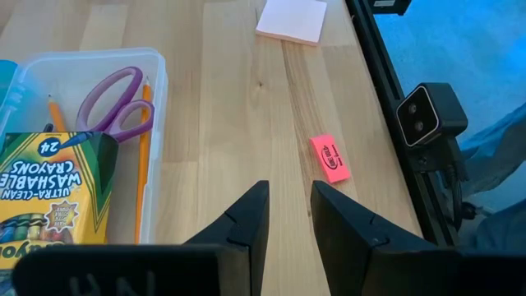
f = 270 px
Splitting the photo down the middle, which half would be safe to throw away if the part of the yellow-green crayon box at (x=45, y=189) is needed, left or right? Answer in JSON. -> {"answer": "right"}
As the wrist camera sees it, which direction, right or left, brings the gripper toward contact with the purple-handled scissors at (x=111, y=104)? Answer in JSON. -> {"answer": "left"}
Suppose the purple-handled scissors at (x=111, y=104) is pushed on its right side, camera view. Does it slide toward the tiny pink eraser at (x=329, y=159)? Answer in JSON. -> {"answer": "no"}
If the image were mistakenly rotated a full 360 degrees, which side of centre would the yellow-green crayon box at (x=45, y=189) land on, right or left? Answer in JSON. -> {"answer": "left"}
